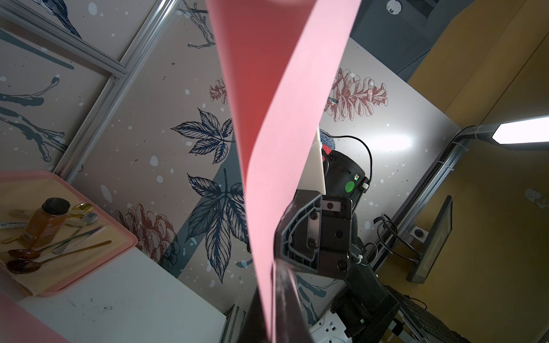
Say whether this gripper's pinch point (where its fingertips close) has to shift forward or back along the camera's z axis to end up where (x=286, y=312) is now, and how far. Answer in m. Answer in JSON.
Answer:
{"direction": "back", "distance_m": 0.027}

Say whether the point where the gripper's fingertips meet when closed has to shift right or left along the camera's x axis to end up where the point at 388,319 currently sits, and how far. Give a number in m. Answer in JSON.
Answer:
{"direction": "right", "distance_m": 0.210}

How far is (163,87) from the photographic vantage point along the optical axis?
65.4cm

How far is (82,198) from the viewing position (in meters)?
0.625

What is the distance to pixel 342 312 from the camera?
36.7cm

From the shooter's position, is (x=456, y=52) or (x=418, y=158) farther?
(x=456, y=52)

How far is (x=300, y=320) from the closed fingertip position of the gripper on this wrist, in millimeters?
31

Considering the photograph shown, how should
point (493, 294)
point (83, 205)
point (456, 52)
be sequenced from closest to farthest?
point (83, 205), point (493, 294), point (456, 52)

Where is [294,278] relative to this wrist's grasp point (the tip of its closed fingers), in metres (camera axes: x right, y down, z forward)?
(0.010, 0.002, 0.003)

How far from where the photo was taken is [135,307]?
47.8 cm

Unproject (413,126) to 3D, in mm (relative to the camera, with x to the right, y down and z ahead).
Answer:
(471, -130, 645)

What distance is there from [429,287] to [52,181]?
1.344 metres

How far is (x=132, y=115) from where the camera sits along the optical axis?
2.171 ft

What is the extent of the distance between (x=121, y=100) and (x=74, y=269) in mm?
489

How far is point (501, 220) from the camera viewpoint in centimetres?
70.3

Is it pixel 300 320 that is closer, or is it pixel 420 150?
pixel 300 320

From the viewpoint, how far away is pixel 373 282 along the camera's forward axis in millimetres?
339

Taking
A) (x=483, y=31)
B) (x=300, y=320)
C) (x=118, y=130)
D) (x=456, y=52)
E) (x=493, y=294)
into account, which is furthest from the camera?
(x=456, y=52)

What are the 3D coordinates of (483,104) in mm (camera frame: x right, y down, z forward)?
(792, -222, 726)

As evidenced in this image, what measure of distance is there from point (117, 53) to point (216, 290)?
0.811 m

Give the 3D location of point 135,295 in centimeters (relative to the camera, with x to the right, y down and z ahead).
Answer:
(-36.0, 31.2, 50.2)

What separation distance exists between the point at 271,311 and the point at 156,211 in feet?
2.433

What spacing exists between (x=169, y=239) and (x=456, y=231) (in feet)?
3.424

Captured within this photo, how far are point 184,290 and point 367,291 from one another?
544mm

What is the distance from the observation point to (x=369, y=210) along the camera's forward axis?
664 mm

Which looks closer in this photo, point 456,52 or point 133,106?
point 133,106

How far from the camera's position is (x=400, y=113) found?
64.3 centimetres
